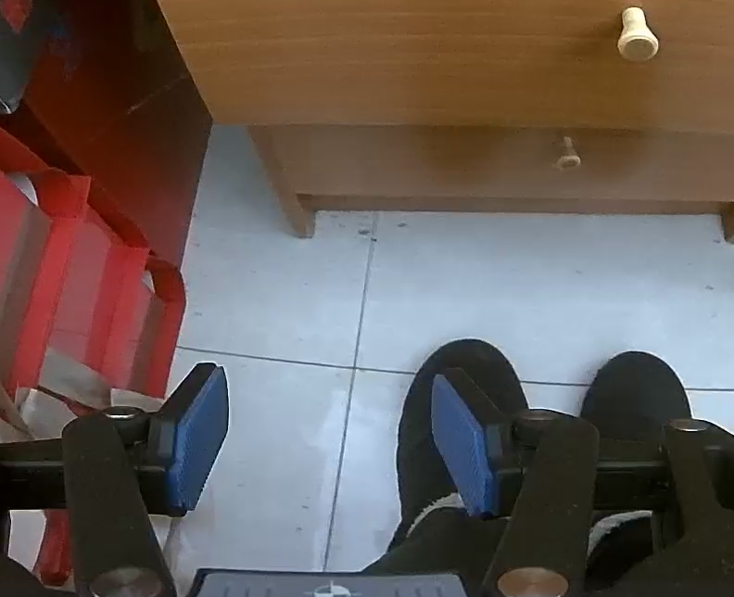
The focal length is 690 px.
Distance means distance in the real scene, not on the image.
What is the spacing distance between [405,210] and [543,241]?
0.396ft

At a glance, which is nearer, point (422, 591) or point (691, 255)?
point (422, 591)

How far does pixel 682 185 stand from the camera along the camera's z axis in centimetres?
45.7

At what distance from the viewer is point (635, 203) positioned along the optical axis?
53.7cm

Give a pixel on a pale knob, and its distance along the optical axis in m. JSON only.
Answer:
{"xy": [637, 35], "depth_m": 0.214}

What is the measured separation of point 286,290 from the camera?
573mm

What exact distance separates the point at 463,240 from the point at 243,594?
52.5 centimetres

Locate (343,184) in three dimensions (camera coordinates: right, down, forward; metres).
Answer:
(-0.016, -0.078, 0.473)

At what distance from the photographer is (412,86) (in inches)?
11.15

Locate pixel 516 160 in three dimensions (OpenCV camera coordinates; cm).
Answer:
(9.6, -8.6, 42.6)

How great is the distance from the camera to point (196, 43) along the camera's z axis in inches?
10.12

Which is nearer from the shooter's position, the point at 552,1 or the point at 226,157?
the point at 552,1

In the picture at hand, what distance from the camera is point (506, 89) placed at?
0.281m

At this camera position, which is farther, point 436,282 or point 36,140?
point 436,282

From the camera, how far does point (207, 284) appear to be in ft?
1.905

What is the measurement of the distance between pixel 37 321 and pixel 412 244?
0.319 meters

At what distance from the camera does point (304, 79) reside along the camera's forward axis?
280mm

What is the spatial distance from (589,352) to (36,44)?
449 millimetres
